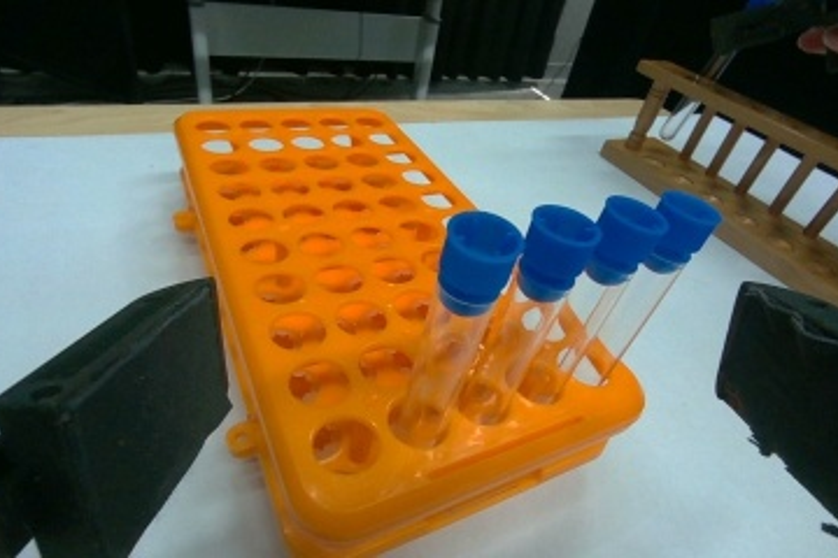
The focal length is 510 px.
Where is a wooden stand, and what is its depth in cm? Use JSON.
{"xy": [822, 270], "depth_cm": 33.9}
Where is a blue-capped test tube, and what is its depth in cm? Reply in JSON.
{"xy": [483, 245], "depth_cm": 10.8}
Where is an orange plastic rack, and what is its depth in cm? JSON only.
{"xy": [322, 201], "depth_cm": 23.1}
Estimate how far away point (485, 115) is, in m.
0.544
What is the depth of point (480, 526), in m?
0.178
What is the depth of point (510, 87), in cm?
256.1
